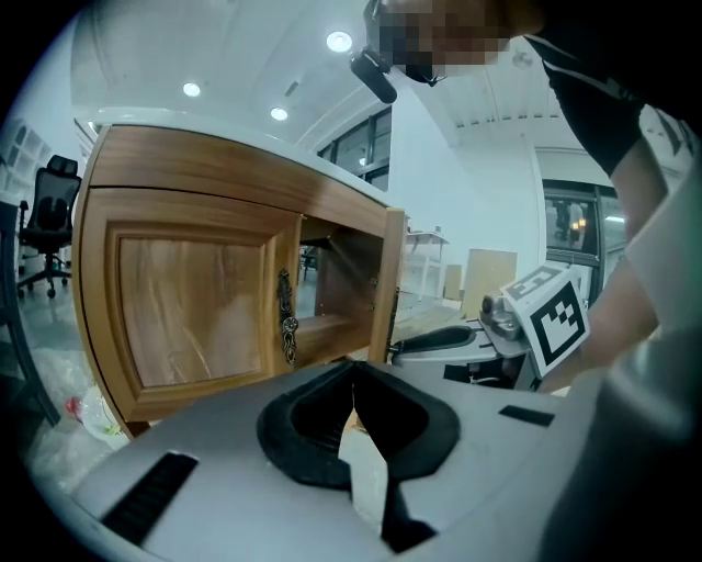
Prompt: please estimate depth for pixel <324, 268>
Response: 0.64 meters

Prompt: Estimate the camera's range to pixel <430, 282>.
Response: 2.14 meters

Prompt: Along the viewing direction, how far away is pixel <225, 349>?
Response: 0.18 meters

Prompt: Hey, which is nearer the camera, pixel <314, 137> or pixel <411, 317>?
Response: Pixel <411, 317>

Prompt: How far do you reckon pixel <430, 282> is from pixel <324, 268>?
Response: 1.92 meters

